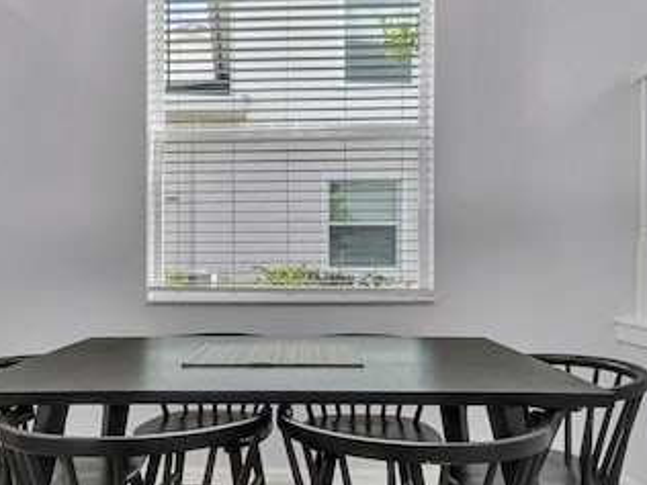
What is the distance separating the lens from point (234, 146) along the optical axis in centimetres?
359

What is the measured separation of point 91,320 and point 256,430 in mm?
2220

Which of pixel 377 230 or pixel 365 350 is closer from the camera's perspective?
pixel 365 350

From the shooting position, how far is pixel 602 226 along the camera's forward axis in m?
3.54

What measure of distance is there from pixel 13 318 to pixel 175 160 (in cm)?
109

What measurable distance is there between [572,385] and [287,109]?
2224mm

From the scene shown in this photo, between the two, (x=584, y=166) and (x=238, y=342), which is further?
(x=584, y=166)

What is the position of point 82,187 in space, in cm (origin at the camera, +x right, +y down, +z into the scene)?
(-116, -26, 352)

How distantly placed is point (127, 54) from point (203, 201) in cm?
79

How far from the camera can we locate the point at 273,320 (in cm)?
351

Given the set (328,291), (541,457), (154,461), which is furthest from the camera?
(328,291)

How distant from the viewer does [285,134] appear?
3575 millimetres

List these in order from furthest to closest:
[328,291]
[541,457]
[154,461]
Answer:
1. [328,291]
2. [154,461]
3. [541,457]

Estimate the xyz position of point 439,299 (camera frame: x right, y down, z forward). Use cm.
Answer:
(54, 27, 352)

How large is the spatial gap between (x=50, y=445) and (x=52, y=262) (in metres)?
2.35

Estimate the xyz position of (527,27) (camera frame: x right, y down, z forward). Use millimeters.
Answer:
(944, -999, 3550)

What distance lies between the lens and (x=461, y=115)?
3.54 metres

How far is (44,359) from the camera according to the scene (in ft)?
6.96

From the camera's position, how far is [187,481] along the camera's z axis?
3404 millimetres

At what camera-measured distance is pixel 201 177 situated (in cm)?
358

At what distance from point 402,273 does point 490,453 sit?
2252 mm

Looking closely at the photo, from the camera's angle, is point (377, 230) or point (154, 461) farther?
point (377, 230)

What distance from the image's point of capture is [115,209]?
11.6ft
